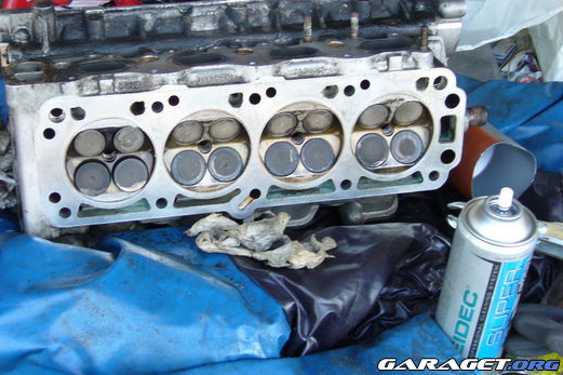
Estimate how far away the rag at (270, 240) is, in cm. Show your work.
Opposite edges: (192, 225), (332, 256)
True span ≈ 13.8 cm
Span in pixels = √((332 - 192)² + (256 - 225)²) = 143 px
Focal length ≈ 1000 px
Depth = focal length × true span / span in pixels = 1000 × 13.8 / 143 = 96.5 cm
